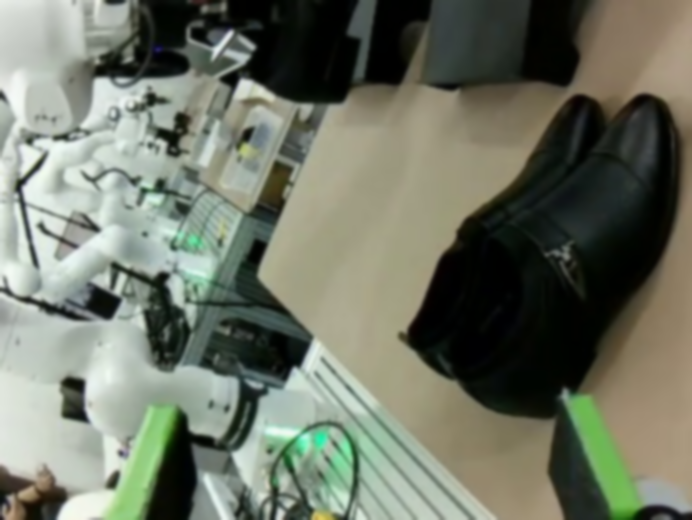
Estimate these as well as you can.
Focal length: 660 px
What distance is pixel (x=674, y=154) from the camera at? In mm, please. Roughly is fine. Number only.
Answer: 449
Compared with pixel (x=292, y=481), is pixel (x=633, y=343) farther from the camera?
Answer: No.
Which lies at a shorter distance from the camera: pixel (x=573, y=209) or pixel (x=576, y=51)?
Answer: pixel (x=573, y=209)
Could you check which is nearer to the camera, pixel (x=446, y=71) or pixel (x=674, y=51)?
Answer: pixel (x=674, y=51)
